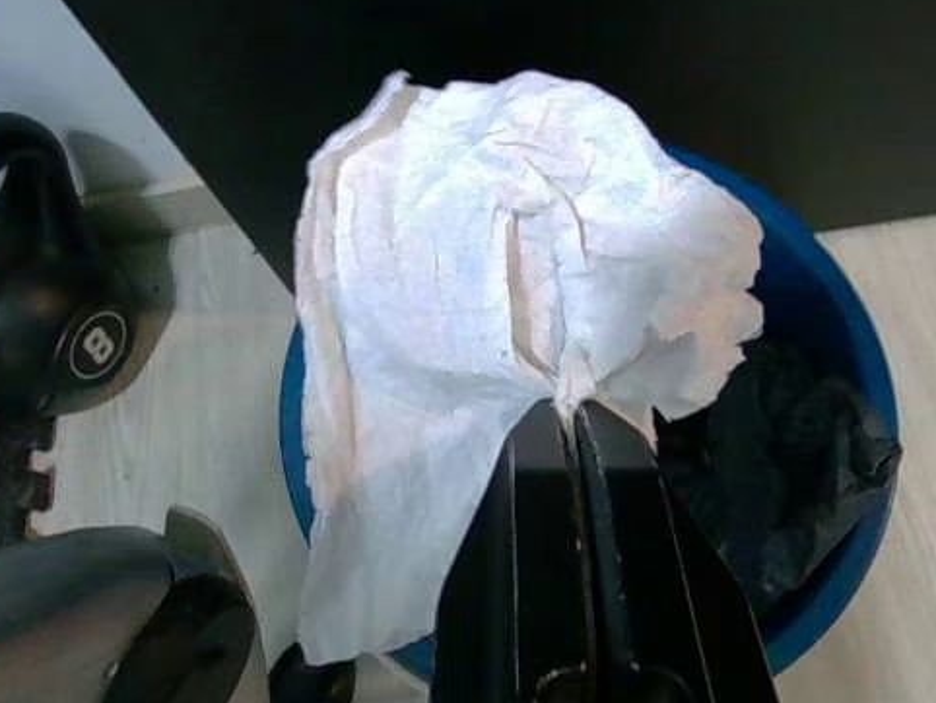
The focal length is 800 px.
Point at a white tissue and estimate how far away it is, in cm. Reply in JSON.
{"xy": [505, 245], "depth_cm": 12.3}
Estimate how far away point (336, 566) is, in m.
0.14
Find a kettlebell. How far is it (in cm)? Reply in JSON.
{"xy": [8, 311], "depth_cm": 59.6}
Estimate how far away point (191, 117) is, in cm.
44.3
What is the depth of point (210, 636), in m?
0.34
